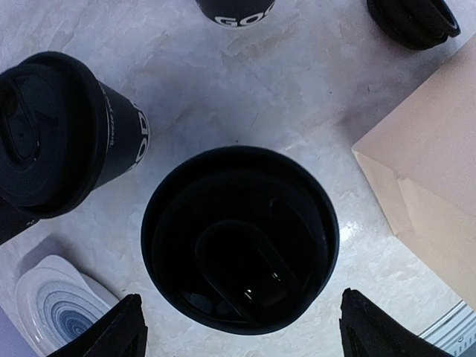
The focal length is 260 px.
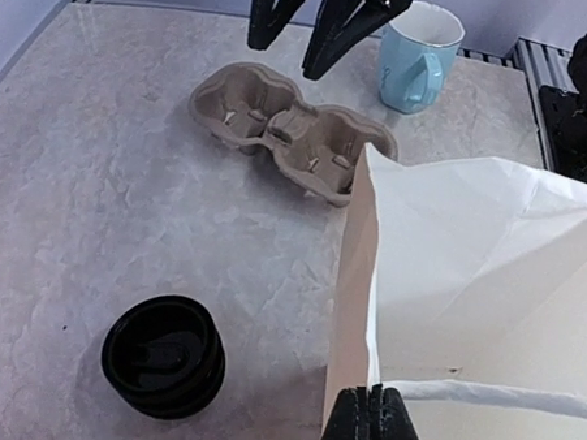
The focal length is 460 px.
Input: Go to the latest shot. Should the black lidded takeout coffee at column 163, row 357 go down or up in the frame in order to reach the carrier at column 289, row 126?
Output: up
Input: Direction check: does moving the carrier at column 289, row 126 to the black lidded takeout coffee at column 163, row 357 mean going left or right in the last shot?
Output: left
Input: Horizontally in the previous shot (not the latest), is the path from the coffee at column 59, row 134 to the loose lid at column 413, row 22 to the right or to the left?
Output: right
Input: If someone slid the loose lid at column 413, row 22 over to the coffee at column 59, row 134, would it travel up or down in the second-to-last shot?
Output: down
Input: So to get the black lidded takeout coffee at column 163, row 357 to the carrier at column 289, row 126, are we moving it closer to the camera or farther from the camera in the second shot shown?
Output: farther
